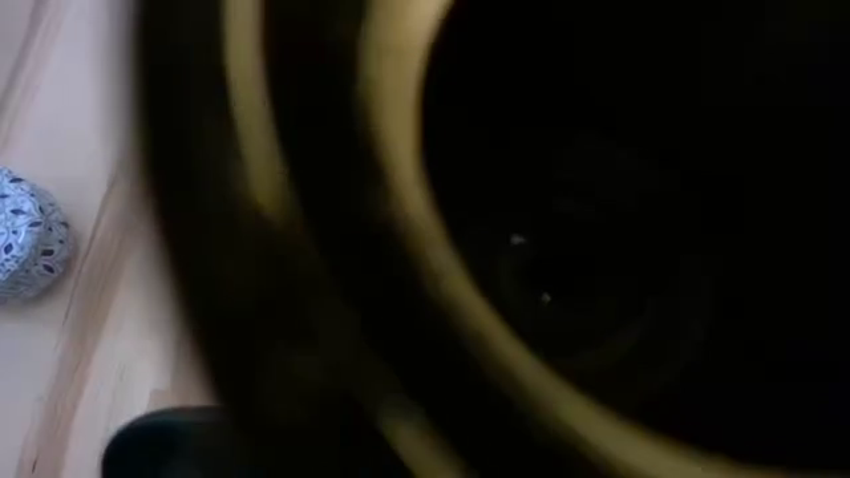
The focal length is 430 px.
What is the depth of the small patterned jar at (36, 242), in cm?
19.3
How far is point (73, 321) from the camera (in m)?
0.204
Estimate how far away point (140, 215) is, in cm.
22.3
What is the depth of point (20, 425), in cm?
18.9
